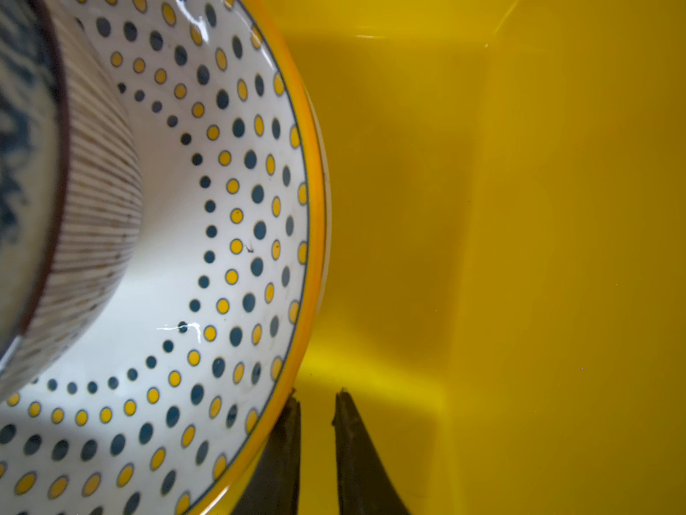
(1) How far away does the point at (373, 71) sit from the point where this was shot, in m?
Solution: 0.124 m
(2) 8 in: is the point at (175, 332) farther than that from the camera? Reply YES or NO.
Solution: NO
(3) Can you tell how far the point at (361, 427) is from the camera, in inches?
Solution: 3.1 in
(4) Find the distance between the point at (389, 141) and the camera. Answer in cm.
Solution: 12.6 cm
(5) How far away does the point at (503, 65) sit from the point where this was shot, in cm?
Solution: 11.6 cm
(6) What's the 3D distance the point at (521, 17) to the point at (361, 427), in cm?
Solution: 13.8 cm
